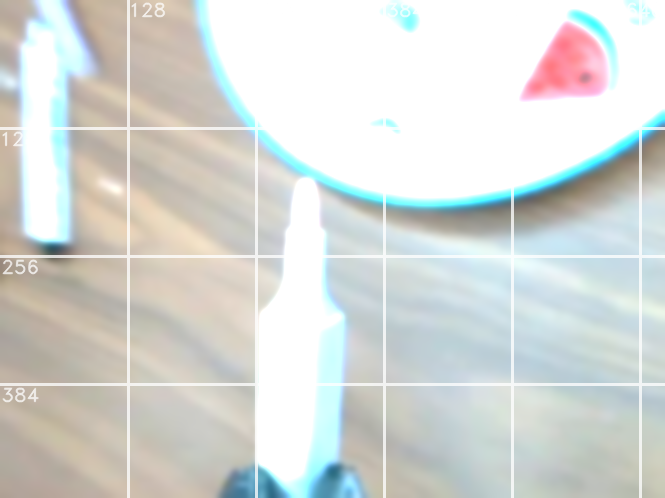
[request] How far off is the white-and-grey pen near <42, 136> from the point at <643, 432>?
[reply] 27.6 cm.
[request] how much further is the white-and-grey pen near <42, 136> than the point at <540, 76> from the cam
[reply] 9.1 cm.
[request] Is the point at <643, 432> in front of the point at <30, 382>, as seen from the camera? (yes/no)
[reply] Yes.
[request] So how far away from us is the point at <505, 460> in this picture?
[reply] 29.7 cm.
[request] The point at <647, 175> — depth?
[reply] 29.8 cm.
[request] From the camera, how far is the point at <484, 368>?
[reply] 30.6 cm.
